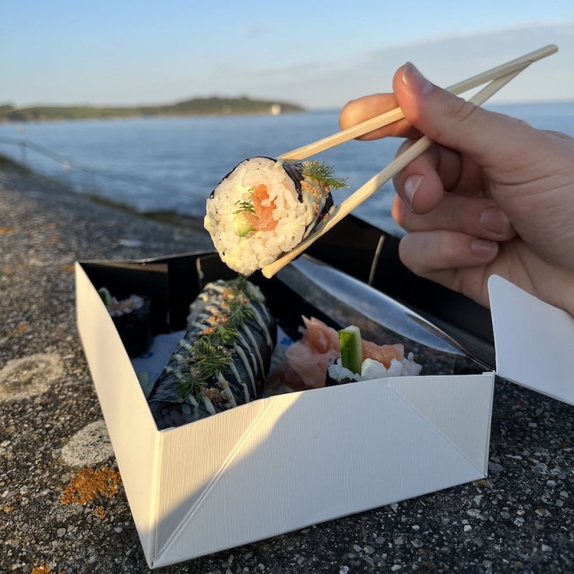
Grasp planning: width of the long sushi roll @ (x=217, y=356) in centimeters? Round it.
Roughly 5 centimetres
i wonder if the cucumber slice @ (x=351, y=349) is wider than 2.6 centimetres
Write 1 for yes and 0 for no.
0
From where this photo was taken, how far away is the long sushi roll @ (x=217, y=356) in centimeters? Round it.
Roughly 42 centimetres
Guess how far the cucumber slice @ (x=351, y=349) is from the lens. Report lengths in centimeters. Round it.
Roughly 42 centimetres
